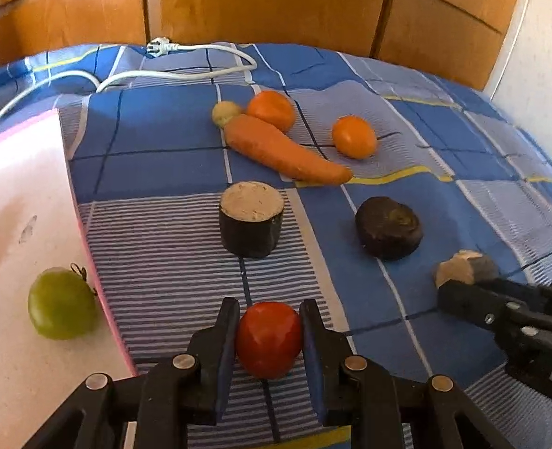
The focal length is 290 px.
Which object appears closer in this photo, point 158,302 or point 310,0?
point 158,302

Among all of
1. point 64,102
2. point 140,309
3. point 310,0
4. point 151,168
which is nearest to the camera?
point 140,309

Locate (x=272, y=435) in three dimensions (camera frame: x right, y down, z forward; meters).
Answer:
(-0.001, 0.086, 0.094)

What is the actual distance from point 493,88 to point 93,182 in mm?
854

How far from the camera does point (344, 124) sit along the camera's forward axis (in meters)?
0.216

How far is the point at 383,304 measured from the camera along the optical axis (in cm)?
14.3

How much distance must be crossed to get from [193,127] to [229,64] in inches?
5.59

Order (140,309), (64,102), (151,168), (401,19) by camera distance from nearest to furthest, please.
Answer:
1. (140,309)
2. (151,168)
3. (64,102)
4. (401,19)

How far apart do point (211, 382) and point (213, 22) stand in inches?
17.98

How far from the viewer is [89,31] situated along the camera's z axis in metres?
0.294

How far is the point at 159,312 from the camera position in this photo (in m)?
0.125

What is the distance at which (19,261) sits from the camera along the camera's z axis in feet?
0.400

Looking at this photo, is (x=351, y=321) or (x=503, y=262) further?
(x=503, y=262)

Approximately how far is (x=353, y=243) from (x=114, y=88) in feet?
0.861

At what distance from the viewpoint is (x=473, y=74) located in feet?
1.679

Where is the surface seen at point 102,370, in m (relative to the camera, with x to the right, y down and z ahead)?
(-0.077, 0.064, 0.099)

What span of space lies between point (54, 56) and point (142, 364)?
45.6cm

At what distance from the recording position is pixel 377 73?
0.381m

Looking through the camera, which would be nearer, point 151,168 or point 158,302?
point 158,302

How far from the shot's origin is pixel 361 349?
4.90 inches

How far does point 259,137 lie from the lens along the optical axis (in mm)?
198

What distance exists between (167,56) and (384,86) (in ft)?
0.986

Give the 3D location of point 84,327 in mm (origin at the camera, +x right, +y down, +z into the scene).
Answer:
(-82, 44, 99)
